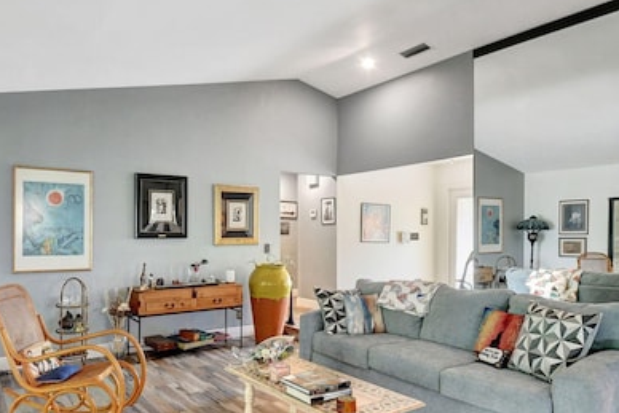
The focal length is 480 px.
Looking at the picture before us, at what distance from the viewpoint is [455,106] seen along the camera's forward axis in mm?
5319

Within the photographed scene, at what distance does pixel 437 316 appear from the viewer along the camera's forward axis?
148 inches

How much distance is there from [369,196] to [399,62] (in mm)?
2172

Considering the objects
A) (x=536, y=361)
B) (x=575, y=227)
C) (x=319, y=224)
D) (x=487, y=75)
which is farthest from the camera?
(x=319, y=224)

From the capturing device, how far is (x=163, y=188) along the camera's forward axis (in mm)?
5204

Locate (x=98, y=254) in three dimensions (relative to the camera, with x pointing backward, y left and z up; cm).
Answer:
(-471, 217, -49)

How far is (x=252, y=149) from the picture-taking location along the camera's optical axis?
6025mm

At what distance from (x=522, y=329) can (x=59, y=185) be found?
4080 millimetres

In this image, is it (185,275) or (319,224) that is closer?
(185,275)

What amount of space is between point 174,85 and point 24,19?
2.69 meters

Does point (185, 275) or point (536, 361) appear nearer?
point (536, 361)

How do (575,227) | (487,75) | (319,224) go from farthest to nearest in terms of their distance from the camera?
1. (319,224)
2. (487,75)
3. (575,227)

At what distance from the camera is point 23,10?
101 inches

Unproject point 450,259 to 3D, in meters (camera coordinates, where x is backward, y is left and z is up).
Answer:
(-8.03, -2.21, -0.87)

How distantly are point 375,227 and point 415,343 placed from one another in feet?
12.6

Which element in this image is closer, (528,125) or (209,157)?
(528,125)

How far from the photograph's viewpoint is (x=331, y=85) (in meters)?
6.50

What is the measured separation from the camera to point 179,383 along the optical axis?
13.0 feet

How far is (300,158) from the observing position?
6.48 meters

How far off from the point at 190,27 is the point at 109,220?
2294mm

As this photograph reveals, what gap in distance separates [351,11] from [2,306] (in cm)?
337

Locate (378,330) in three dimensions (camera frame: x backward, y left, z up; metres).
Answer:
(-3.97, -0.55, -1.03)

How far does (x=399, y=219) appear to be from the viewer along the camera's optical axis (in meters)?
7.66
